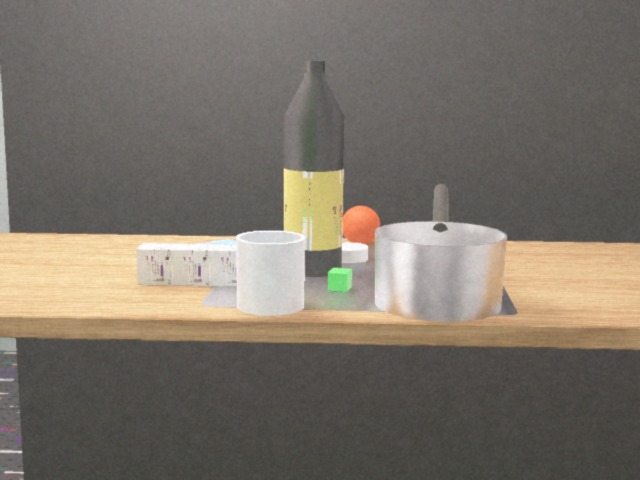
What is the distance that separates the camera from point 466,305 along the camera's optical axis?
1123 millimetres

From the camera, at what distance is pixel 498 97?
184.3 cm

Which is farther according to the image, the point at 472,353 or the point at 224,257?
the point at 472,353

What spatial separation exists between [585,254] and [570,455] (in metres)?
0.653

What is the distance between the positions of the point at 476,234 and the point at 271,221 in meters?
0.732

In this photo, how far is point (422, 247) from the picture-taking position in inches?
43.67

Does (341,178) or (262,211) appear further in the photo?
(262,211)

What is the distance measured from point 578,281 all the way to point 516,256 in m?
0.176

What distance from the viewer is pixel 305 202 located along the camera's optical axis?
1322mm

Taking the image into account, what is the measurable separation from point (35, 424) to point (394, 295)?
3.848 feet

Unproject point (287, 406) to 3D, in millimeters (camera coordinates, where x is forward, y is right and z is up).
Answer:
(1985, -71, -361)

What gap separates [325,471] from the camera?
6.604 feet

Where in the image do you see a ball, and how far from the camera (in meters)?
(360,225), 1.539 meters

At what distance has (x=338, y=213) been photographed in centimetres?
134.5

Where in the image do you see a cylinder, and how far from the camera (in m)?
(354,253), 1.430 m

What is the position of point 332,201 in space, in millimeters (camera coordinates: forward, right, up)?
(1331, 18, 56)

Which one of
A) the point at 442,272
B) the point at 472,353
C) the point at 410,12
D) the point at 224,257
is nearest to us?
the point at 442,272

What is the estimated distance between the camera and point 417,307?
3.700ft

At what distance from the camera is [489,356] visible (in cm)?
195.1
